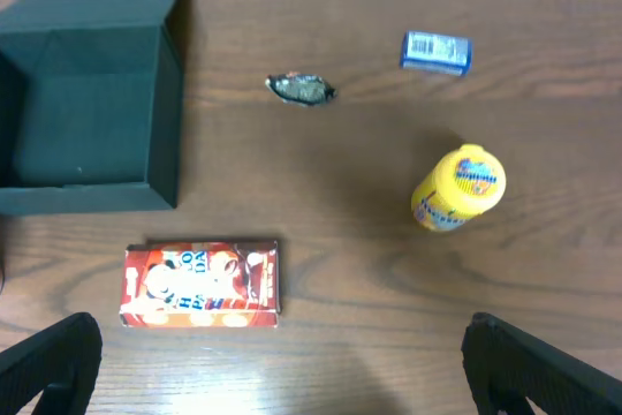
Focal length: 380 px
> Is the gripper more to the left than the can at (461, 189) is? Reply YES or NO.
YES
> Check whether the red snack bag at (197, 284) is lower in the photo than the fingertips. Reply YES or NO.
NO
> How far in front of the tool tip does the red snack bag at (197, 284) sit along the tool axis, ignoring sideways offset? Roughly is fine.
~20 cm
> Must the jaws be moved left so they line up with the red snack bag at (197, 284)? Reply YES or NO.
YES
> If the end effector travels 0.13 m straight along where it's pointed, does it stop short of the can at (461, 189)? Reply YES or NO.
YES
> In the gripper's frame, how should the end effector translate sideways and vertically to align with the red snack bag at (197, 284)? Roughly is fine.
left: 8 cm and down: 13 cm
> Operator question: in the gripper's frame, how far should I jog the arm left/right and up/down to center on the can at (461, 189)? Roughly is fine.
right: 15 cm and down: 4 cm
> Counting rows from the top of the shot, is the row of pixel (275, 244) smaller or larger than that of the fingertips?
smaller
